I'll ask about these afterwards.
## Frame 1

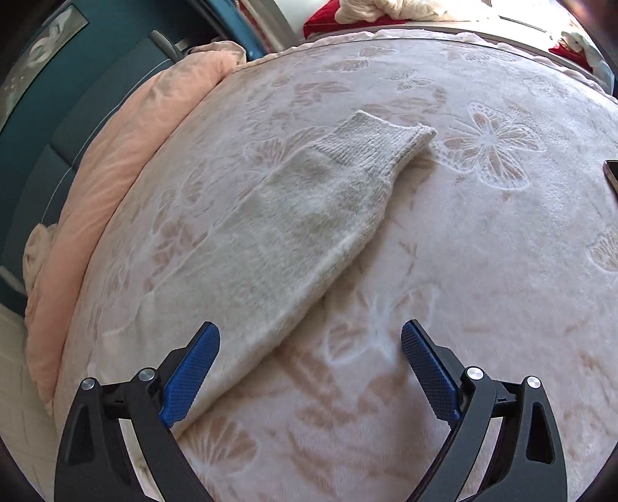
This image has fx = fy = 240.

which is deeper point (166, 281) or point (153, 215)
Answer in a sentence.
Of point (166, 281) and point (153, 215), the more distant from the viewpoint is point (153, 215).
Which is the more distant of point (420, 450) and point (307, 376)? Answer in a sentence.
Comparing point (420, 450) with point (307, 376), the object at greater depth is point (307, 376).
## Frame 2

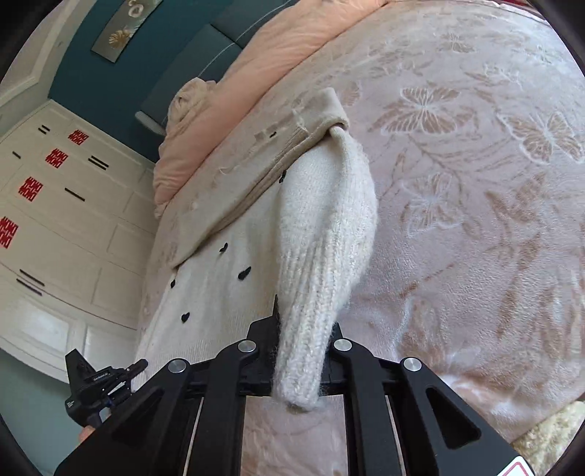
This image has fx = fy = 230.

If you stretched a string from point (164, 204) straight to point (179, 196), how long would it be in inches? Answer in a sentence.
A straight line from point (164, 204) to point (179, 196) would be 6.8 in long.
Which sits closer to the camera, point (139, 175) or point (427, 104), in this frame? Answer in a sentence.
In this photo, of point (139, 175) and point (427, 104), the one closer to the camera is point (427, 104).
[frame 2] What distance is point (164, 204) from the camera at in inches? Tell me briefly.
The distance between the lens and point (164, 204) is 39.8 in.
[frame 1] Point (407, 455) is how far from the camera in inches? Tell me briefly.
The depth at point (407, 455) is 3.1 in.
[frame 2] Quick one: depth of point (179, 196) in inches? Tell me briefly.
Point (179, 196) lies at roughly 36.0 in from the camera.
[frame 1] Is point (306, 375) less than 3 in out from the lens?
no
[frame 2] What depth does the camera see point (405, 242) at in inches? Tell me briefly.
Point (405, 242) is at a depth of 7.2 in.
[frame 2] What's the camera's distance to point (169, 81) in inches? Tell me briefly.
Point (169, 81) has a depth from the camera of 46.0 in.
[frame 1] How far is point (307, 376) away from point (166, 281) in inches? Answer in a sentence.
The direct distance between point (307, 376) and point (166, 281) works out to 5.6 in.
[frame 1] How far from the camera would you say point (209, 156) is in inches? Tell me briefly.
The depth at point (209, 156) is 9.9 in.
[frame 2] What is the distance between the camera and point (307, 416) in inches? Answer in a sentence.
The estimated depth of point (307, 416) from the camera is 6.6 in.
